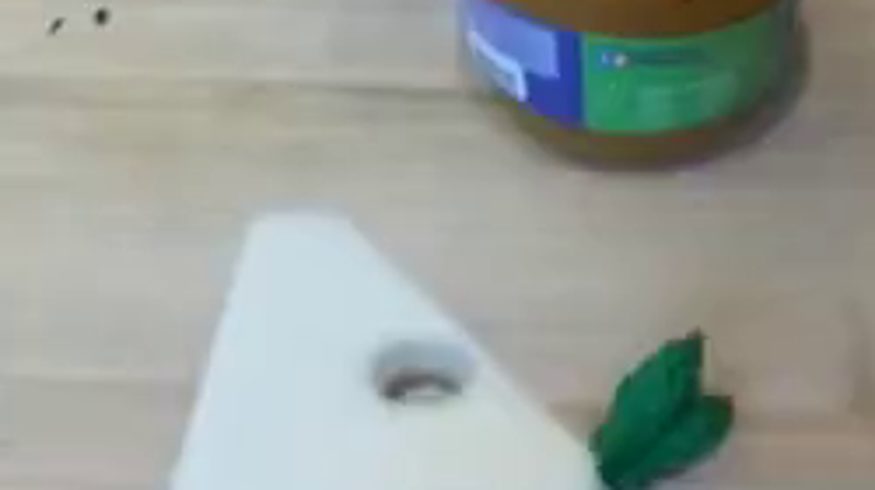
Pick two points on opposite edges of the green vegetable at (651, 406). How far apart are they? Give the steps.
True size ≈ 3.2 cm
Edges: (633, 372), (684, 468)
Size in the image = √((684 - 633)² + (468 - 372)²) = 109 px
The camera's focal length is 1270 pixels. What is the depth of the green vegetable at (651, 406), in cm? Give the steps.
Depth = focal length × true size / size in the image = 1270 × 3.2 / 109 = 37.3 cm
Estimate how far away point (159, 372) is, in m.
0.420
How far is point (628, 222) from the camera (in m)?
0.456
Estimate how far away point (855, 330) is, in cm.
42.1
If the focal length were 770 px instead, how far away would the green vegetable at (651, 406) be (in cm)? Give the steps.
Depth = focal length × true size / size in the image = 770 × 3.2 / 109 = 22.6 cm
